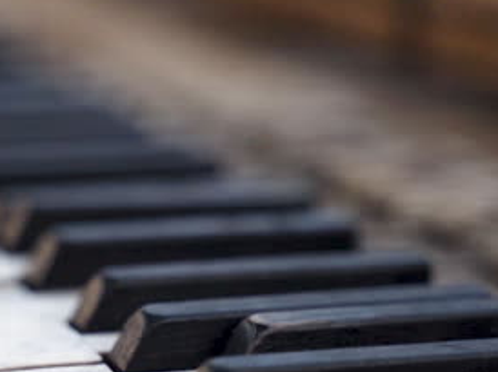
Prompt: What's the physical length of the black key at (220, 318)? (Unit: centimeters) Tell me briefly.
Response: 7.7 cm end to end.

Prompt: Estimate the black key at (220, 318)'s real width, not how big it looks in the image. (Unit: centimeters) Tell me briefly.
Response: Roughly 1.0 cm.

